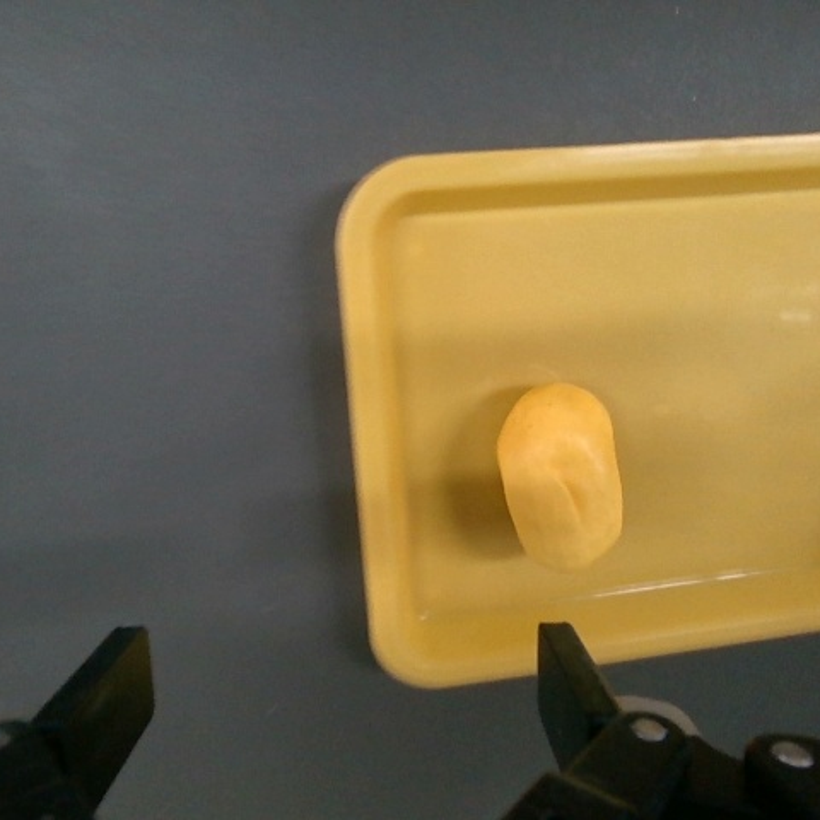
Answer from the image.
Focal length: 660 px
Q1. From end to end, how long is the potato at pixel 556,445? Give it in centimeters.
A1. 8.8 cm

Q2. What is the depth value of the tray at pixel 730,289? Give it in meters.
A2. 0.341 m

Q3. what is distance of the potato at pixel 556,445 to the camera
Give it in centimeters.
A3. 29.2 cm

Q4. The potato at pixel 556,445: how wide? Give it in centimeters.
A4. 5.1 cm

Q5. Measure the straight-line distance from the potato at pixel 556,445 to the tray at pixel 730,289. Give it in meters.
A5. 0.139 m

